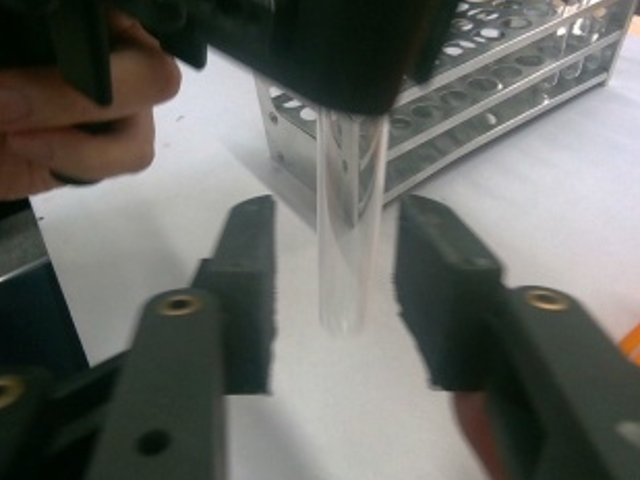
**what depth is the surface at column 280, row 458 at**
Approx. 6.9 inches.

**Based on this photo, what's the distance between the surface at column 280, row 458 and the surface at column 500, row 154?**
Approx. 9.1 inches.

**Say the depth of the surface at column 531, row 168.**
Approx. 11.3 inches.

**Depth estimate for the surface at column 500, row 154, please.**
Approx. 11.8 inches.

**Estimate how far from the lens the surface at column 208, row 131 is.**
Approx. 14.2 inches.

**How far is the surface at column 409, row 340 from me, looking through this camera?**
Approx. 8.2 inches.

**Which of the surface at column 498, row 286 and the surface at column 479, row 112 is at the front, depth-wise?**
The surface at column 498, row 286.

